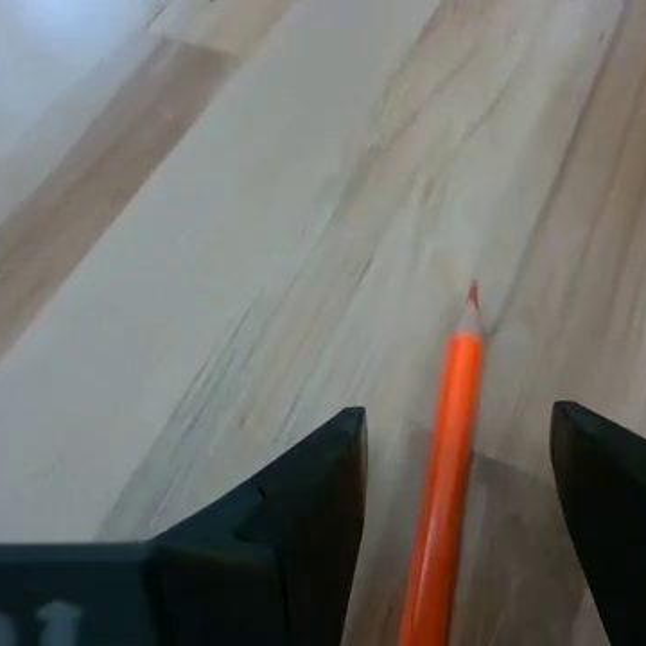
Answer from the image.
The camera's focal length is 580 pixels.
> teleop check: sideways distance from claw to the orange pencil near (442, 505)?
Left 0.1 inches
